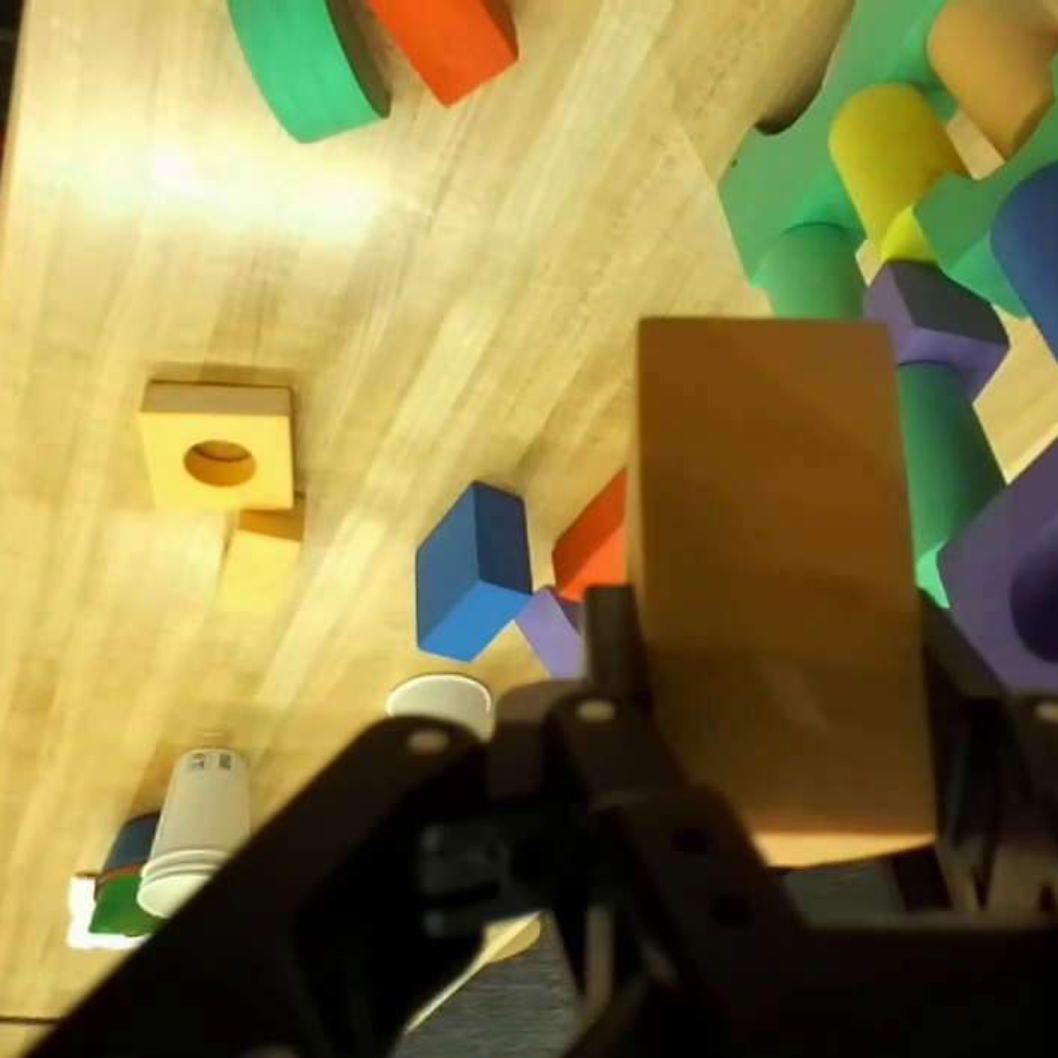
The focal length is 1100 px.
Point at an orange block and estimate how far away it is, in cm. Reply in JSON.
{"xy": [766, 495], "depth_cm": 15.5}
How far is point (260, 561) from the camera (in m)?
0.64
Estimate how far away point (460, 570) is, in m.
0.63
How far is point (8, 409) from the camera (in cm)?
57.9
